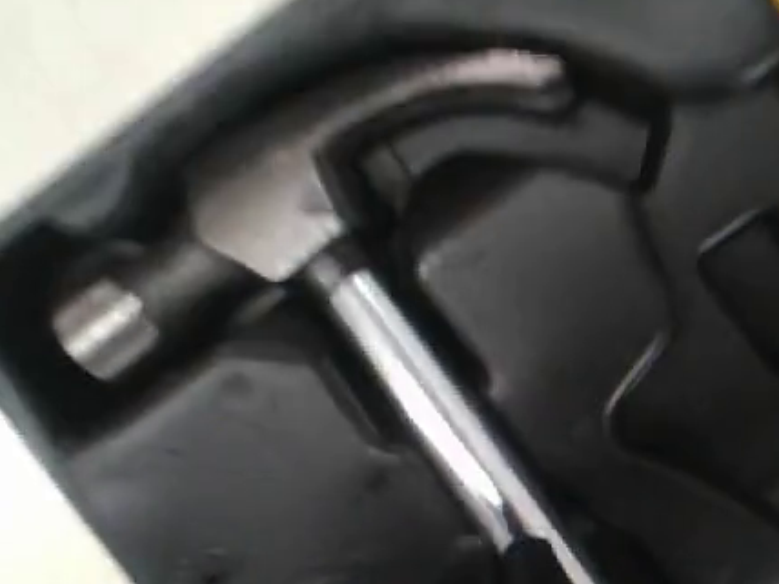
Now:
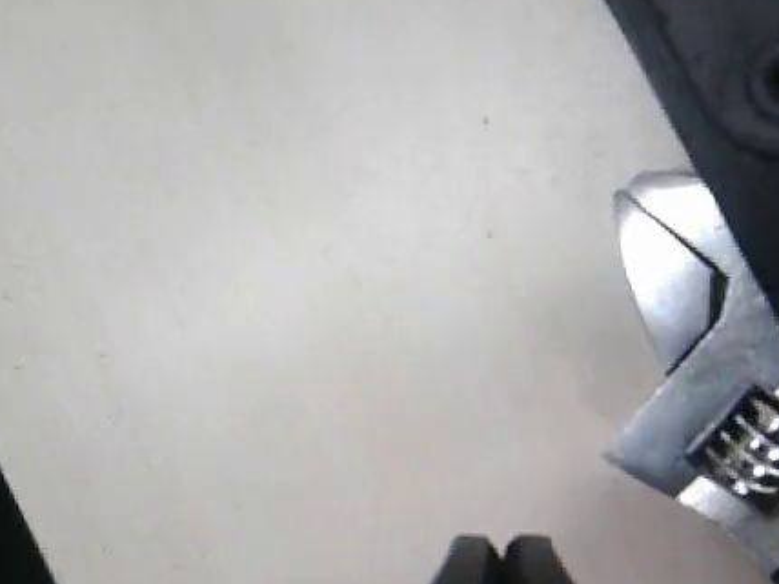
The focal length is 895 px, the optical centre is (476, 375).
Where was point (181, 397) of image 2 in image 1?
out of view
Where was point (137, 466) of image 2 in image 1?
out of view
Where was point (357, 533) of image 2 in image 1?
out of view
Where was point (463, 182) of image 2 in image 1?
out of view
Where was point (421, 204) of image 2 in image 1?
out of view
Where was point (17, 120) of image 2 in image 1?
out of view
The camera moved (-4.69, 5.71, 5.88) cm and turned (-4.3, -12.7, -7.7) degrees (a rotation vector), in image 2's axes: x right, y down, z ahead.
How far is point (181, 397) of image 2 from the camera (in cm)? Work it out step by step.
Same point in image 1: out of view, so can't triangulate
Depth ≈ 17.7 cm
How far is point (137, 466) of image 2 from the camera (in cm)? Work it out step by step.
Same point in image 1: out of view, so can't triangulate
Depth ≈ 18.4 cm
